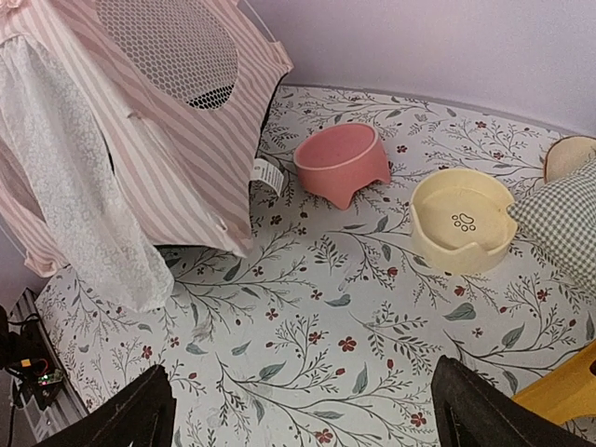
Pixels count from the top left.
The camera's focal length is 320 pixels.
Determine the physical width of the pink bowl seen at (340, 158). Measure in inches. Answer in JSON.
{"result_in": 4.5}
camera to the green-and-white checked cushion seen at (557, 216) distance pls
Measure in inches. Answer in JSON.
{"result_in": 9.0}
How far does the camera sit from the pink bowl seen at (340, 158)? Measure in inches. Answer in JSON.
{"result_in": 15.4}
